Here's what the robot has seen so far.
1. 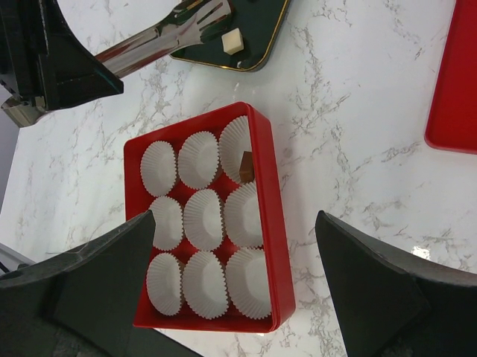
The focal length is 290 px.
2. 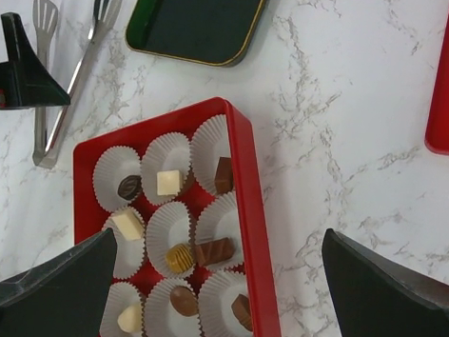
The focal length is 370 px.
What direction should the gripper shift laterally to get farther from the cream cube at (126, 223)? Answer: right
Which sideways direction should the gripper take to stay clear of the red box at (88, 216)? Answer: right
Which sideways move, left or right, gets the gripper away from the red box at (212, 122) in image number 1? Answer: right
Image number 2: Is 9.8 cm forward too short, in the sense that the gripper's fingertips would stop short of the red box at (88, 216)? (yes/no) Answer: yes
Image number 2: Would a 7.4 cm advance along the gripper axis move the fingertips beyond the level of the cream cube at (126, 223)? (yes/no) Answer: no
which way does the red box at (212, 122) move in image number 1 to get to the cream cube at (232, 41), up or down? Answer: up
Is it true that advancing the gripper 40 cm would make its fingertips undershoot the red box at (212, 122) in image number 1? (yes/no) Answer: no
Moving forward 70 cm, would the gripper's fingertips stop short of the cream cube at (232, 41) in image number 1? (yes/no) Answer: no
